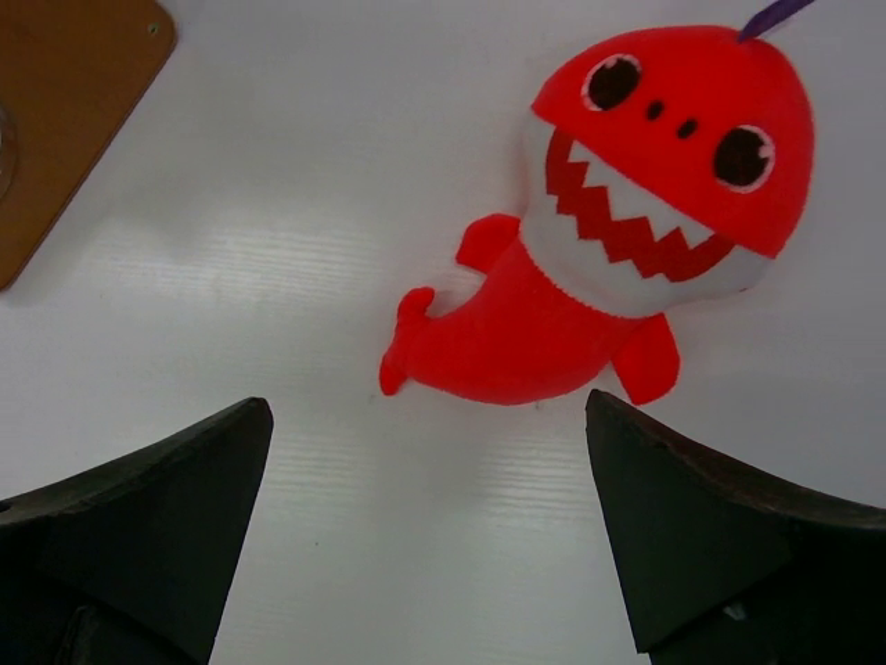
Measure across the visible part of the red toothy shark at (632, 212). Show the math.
Physical span ≈ 17.3 cm
Opposite edges: (506, 404), (745, 42)
Span in the image = sqrt((745 - 506)^2 + (404 - 42)^2) = 434 px
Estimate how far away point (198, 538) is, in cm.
10.6
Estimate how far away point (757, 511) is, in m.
0.069
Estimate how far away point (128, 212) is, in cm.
30.2
